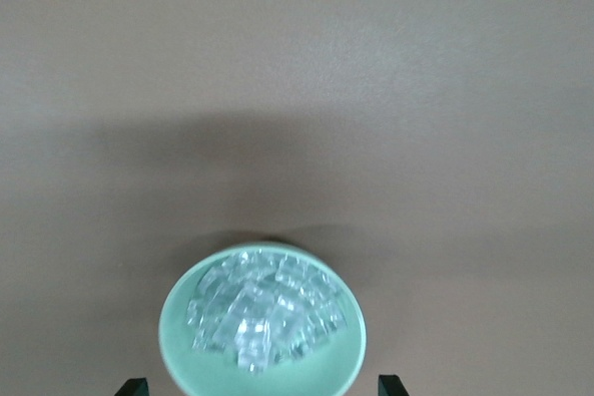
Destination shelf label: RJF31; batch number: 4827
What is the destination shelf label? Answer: The destination shelf label is RJF31.
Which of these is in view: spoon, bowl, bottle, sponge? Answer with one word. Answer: Bowl
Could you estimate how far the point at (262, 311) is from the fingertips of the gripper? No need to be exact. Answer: Around 11 centimetres to the point at (262, 311).
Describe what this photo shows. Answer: A round, pale green bowl holding a pile of clear, shiny pieces sits on a plain greyish-brown surface. Soft shadows fall on the surface above the bowl. Two dark gripper tips show at the bottom edge, one on each side of the bowl.
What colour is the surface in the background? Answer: The surface is greyish brown.
